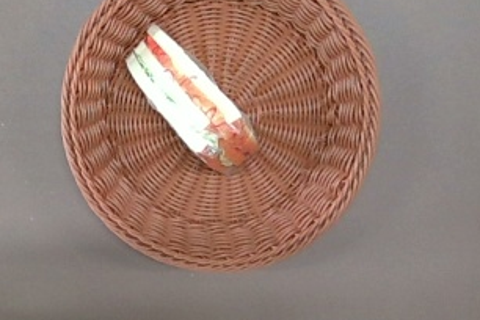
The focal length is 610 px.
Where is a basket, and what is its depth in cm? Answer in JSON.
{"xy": [273, 35], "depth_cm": 58.3}
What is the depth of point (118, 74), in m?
0.591
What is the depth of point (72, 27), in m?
0.598
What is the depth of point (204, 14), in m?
0.579
